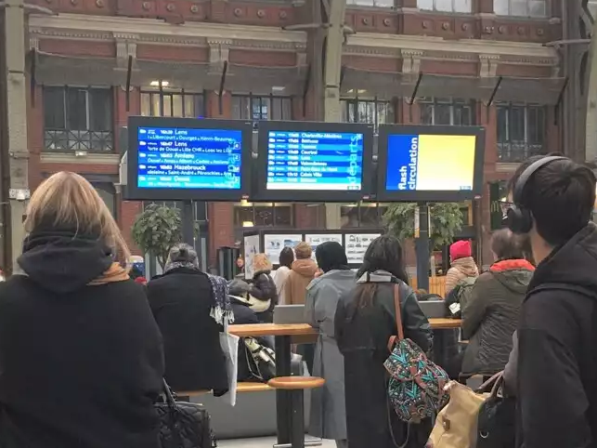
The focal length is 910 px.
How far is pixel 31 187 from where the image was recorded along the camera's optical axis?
24.6m

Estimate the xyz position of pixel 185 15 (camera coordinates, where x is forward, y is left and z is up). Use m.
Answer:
(26.35, 3.20, 5.86)

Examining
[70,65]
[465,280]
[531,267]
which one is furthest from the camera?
[70,65]

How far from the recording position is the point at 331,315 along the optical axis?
584cm

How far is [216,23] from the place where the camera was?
85.8 ft

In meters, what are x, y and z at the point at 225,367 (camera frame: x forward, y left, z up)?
(5.90, 0.48, -0.94)

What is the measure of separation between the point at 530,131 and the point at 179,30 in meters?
11.5

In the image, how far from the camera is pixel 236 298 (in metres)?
8.92

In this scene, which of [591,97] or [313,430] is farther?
[591,97]

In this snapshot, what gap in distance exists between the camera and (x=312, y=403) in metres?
6.07

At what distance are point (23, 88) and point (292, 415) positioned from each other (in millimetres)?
19124

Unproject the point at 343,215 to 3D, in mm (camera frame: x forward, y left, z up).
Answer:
(28385, -1395, 256)

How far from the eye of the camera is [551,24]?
2883cm

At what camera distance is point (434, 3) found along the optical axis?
28.4m

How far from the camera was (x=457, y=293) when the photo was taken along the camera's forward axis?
7.97m

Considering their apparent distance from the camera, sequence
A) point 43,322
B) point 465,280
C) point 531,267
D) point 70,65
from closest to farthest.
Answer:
point 43,322 < point 531,267 < point 465,280 < point 70,65

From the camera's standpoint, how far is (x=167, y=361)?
5.71 metres

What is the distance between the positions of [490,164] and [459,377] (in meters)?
22.4

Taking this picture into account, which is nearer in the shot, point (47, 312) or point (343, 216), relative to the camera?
point (47, 312)

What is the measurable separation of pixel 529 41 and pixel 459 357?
75.4ft

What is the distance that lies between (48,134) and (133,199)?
58.0 feet

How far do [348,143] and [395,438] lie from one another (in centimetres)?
610
